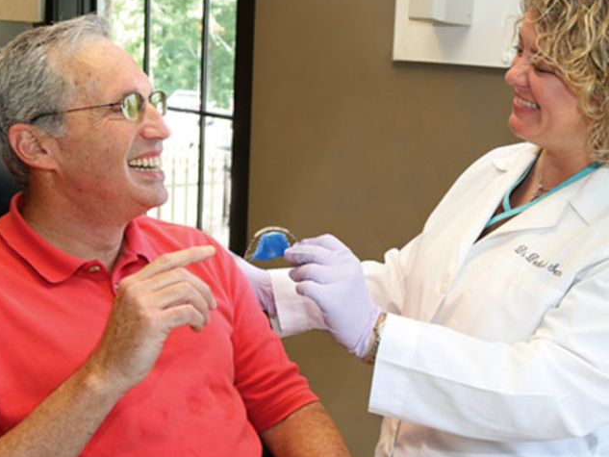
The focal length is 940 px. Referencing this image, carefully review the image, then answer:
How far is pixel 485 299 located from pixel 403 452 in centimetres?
30

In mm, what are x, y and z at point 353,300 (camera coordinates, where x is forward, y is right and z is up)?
(1385, 72, -106)

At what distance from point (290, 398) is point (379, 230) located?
0.97 metres

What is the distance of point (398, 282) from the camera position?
70.1 inches

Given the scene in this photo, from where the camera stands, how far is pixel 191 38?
330cm

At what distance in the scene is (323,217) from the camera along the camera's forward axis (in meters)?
2.72

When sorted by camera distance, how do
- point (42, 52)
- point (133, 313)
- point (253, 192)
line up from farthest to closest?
point (253, 192) → point (42, 52) → point (133, 313)

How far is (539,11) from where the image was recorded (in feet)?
4.64

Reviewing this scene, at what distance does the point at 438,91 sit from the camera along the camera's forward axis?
2362 millimetres

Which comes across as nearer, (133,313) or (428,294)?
(133,313)

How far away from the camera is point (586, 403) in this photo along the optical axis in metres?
1.29

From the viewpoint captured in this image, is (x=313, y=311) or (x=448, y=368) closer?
(x=448, y=368)

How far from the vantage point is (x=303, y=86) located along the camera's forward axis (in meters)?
2.73

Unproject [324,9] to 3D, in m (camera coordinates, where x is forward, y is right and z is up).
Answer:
(2.64, 0.06, 0.62)

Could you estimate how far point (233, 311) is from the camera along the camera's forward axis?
1.68 meters

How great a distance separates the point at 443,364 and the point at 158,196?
53cm

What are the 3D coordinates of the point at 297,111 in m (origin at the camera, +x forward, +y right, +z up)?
(2.76, -0.02, 0.34)

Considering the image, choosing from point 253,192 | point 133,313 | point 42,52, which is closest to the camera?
point 133,313

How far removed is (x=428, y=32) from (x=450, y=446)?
1.19 meters

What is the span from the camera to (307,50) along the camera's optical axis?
2.71 metres

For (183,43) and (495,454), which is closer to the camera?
(495,454)

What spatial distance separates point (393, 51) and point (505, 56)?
368 millimetres

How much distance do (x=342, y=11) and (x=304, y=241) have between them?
129 centimetres
